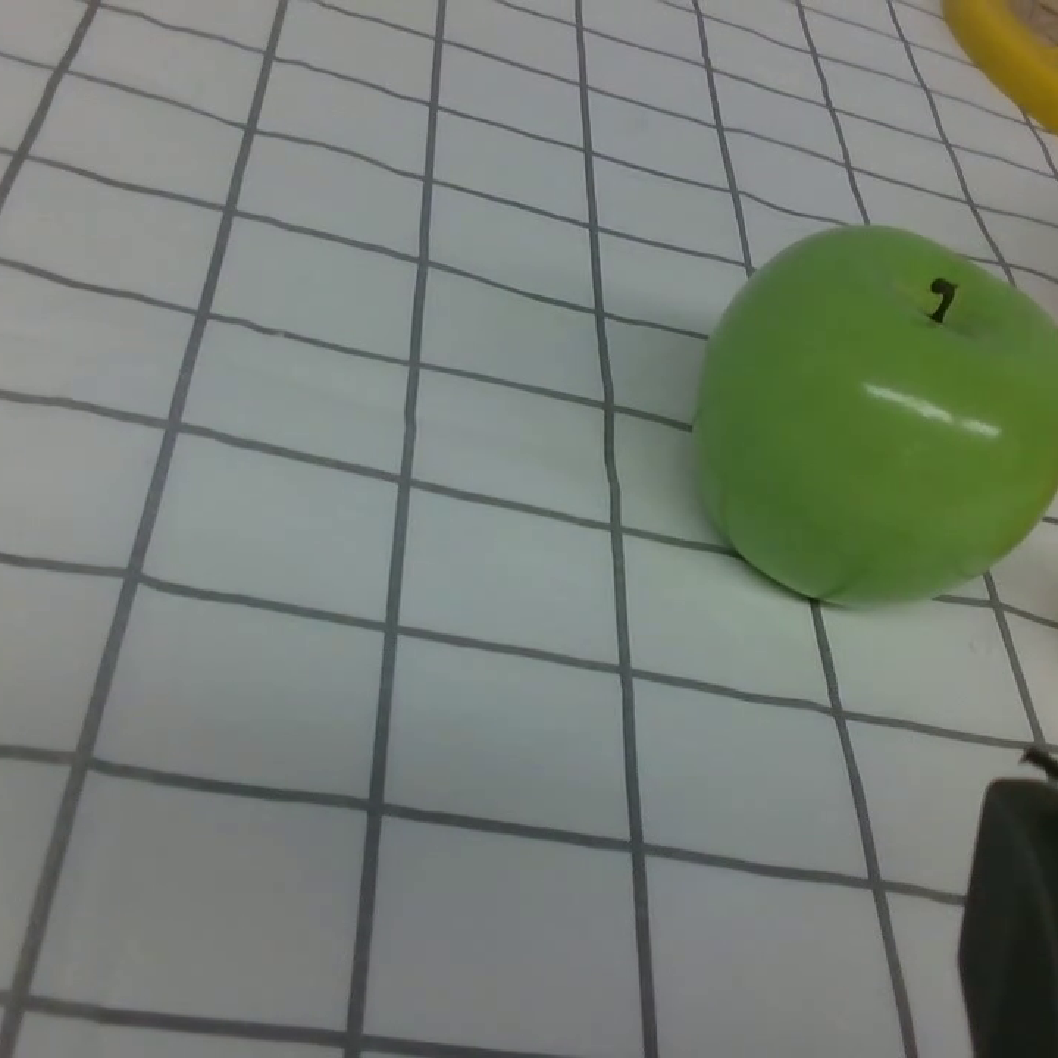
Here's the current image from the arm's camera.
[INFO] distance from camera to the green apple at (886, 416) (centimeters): 25
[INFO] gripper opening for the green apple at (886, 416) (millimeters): 75
